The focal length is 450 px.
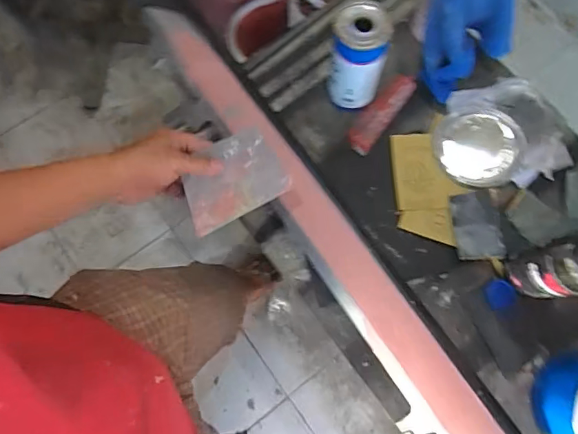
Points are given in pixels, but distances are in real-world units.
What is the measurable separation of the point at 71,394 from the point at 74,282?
0.285 m

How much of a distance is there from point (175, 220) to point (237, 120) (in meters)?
0.682

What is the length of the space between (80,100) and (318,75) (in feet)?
3.348

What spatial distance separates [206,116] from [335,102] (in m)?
0.233

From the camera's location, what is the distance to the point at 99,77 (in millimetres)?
1467

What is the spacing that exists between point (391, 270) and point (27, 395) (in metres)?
0.593

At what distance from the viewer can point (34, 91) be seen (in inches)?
60.39

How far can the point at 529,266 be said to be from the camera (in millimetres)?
657

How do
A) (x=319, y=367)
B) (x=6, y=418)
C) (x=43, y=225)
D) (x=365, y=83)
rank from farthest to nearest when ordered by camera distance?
(x=319, y=367), (x=365, y=83), (x=43, y=225), (x=6, y=418)

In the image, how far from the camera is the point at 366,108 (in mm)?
805

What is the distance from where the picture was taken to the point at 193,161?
53.4 centimetres

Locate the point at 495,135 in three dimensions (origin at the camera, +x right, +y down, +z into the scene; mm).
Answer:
(375, -149, 804)

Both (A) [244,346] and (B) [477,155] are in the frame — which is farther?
(A) [244,346]

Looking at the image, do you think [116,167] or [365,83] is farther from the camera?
[365,83]

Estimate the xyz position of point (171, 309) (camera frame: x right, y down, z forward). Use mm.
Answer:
(-160, 126, 630)

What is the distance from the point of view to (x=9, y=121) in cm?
154.6

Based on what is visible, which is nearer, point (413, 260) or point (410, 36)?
point (413, 260)

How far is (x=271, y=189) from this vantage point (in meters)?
0.607

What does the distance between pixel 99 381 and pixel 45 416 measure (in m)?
0.056

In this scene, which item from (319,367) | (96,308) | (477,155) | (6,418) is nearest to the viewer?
(6,418)

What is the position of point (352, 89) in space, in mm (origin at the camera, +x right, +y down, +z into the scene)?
(107, -215, 746)

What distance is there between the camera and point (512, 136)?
802 mm

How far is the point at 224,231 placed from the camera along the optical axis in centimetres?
138.7
